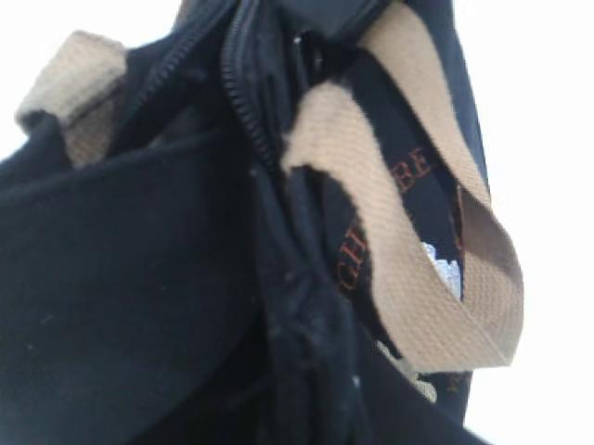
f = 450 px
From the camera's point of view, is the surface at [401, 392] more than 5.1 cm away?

yes

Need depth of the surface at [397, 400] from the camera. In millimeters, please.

~74 mm

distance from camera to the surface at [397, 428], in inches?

~2.6 in

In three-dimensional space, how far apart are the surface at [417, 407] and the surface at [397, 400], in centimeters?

~0.3 cm

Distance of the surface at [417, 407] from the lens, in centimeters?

~7.2 cm

